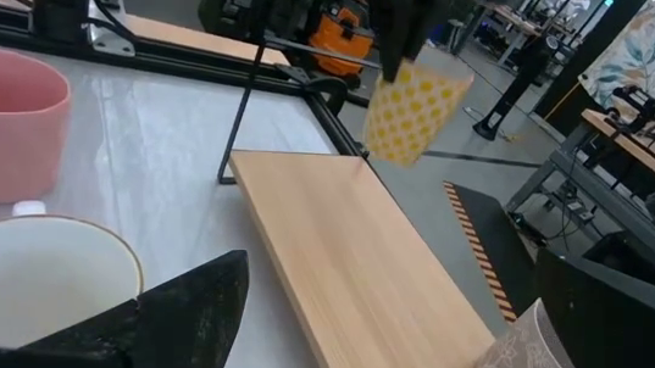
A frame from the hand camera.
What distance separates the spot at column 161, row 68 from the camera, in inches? About 23.0 inches.
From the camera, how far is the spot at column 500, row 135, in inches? About 151.0 inches.
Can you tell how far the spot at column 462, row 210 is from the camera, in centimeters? About 243.3 centimeters.
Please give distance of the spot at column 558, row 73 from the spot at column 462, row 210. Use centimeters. About 256.0 centimeters.
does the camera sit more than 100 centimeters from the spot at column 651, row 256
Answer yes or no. Yes.
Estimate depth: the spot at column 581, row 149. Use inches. About 95.2 inches.
